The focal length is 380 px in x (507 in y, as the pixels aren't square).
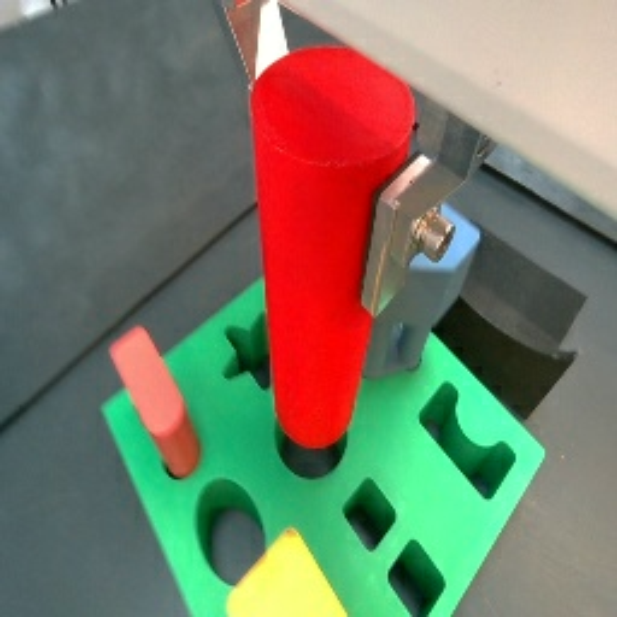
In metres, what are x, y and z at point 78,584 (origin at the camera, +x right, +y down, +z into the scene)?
(-0.160, 0.147, 0.268)

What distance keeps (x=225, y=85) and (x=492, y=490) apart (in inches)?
15.60

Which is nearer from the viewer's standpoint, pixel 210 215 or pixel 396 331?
pixel 396 331

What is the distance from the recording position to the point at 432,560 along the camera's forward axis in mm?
233

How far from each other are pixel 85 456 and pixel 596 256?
542mm

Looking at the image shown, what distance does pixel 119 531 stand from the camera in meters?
0.285

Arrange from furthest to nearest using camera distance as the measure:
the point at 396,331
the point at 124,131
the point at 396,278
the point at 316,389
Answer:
the point at 124,131 > the point at 396,331 > the point at 316,389 > the point at 396,278

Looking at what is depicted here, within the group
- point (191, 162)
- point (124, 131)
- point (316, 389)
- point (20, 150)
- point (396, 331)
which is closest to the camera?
point (316, 389)

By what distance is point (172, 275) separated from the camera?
1.300 ft

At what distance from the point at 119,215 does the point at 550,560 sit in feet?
1.402

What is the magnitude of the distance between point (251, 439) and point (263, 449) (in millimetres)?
10

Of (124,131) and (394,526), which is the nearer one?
(394,526)

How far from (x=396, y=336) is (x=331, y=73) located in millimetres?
185

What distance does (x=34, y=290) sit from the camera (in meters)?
0.329

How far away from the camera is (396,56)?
0.249ft

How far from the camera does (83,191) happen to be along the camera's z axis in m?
0.349

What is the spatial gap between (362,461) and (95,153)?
0.318 m

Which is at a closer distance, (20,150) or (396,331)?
(396,331)

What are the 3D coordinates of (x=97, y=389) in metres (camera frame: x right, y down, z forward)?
(-0.185, 0.053, 0.341)

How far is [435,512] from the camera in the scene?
24.6cm

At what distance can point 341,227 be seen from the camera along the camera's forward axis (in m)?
0.126

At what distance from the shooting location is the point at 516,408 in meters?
0.332

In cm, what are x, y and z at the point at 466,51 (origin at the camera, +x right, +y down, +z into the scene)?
(3.0, -3.5, 6.7)
